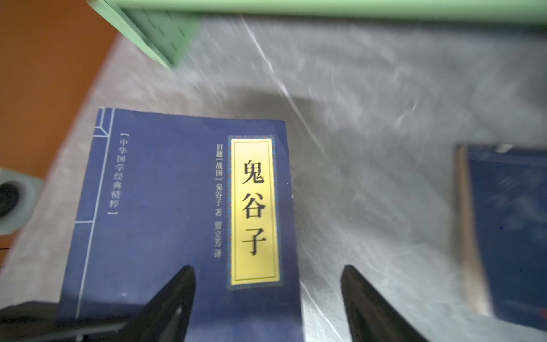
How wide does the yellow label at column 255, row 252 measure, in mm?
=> 30 mm
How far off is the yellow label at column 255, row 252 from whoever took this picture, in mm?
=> 123 mm
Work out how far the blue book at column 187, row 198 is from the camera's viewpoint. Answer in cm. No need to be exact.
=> 12 cm
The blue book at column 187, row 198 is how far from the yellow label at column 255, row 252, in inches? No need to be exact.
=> 2 in
